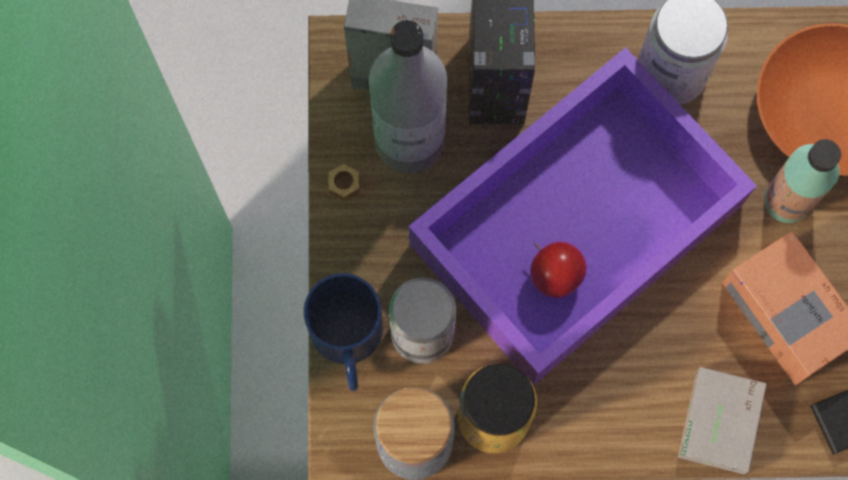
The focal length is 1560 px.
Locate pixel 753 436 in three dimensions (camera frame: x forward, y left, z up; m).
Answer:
(1.595, -0.336, -0.200)

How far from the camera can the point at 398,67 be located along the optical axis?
145.2cm

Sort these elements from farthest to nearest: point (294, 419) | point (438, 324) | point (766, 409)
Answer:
point (294, 419)
point (766, 409)
point (438, 324)

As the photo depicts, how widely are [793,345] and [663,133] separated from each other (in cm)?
27.2

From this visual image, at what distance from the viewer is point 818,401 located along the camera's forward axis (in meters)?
1.63

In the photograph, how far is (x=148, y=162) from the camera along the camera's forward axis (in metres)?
1.82

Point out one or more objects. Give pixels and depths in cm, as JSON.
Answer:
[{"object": "box", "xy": [722, 420], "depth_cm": 159.9}, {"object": "bottle", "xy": [803, 181], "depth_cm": 155.9}]

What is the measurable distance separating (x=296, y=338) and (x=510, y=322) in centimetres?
107.5

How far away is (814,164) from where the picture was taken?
1.53 m

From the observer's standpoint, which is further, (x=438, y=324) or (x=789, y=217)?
(x=789, y=217)

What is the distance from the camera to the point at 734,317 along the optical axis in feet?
5.42

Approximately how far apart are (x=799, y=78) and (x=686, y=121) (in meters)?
0.17

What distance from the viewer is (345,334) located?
164.3 cm

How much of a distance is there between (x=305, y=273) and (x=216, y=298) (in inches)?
9.77

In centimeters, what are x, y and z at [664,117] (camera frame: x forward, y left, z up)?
(165.3, -25.4, 12.9)

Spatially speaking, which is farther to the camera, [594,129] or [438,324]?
[594,129]

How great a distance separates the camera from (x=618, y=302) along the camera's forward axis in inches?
62.19

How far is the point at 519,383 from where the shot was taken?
59.12 inches
